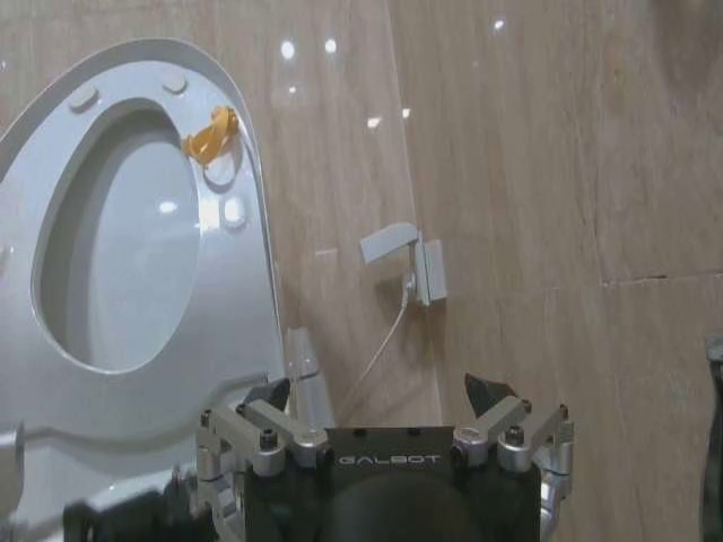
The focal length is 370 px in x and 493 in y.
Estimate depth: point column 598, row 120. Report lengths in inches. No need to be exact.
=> approximately 11 in
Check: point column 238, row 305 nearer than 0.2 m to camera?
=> nope
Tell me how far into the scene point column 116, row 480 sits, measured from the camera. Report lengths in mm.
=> approximately 442 mm
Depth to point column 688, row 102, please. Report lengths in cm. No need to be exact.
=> approximately 21 cm
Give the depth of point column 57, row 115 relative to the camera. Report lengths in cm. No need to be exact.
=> approximately 53 cm
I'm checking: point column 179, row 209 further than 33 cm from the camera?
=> yep
